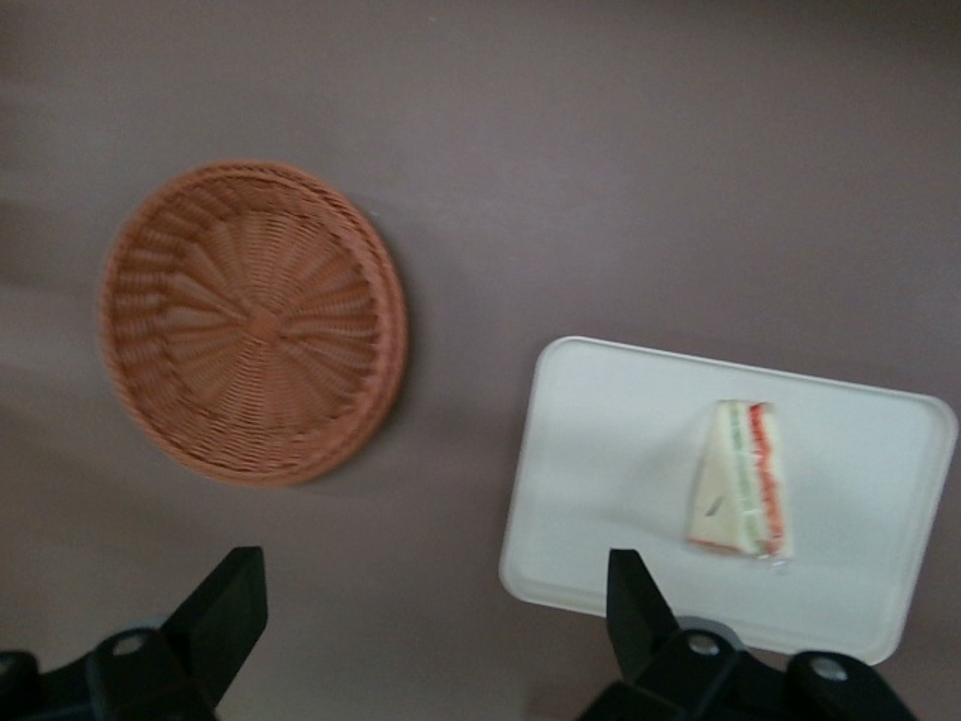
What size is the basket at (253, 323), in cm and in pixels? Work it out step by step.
True size ≈ 28.9 cm
Edges: (253, 164), (253, 484)
Size in the image = 484 − 164 = 320 px
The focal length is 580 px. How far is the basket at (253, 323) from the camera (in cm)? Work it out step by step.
Distance = focal length × true size / size in the image = 580 × 28.9 / 320 = 52.4 cm
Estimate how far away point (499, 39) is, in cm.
52.5
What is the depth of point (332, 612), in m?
0.60
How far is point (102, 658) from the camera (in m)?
0.10
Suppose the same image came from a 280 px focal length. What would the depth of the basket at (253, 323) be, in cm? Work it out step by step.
Distance = focal length × true size / size in the image = 280 × 28.9 / 320 = 25.3 cm
